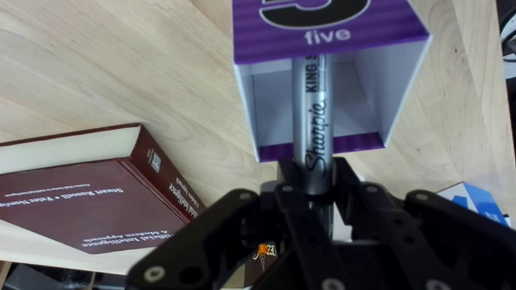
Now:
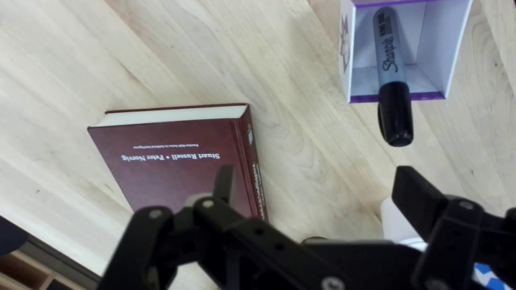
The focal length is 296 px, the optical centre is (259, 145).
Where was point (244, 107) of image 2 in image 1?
[136, 130]
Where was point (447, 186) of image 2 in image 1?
[392, 163]
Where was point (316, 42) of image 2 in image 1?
[211, 46]
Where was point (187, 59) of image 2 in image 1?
[25, 84]
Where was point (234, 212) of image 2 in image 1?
on the gripper
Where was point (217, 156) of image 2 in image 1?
[120, 190]
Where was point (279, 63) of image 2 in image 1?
[166, 76]
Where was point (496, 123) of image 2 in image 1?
[448, 108]
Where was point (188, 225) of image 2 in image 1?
on the gripper
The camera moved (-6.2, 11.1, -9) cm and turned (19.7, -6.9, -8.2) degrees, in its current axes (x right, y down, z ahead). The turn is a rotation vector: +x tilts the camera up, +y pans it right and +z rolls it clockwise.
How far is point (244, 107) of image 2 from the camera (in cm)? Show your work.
In image 1: (136, 130)
Lens distortion: small
Without the rotation = (136, 130) rotated by (-19.7, 6.9, 8.2) degrees = (169, 217)
Parallax in y = 217 − 107 = 110 px
Pixels from centre = 217 − 145 = 72 px
Depth = (focal length × move down − pixels from centre × move ahead) / parallax = (296 × 11.1 − 72 × (-9)) / 110 = (3285.6 − (-648)) / 110 = 3933.6 / 110 = 35.8 cm
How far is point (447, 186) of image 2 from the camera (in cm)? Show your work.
In image 1: (392, 163)
Lens distortion: small
Without the rotation = (392, 163) rotated by (-19.7, 6.9, 8.2) degrees = (442, 303)
Parallax in y = 303 − 186 = 117 px
Pixels from centre = 303 − 145 = 158 px
Depth = (focal length × move down − pixels from centre × move ahead) / parallax = (296 × 11.1 − 158 × (-9)) / 117 = (3285.6 − (-1422)) / 117 = 4707.6 / 117 = 40.2 cm
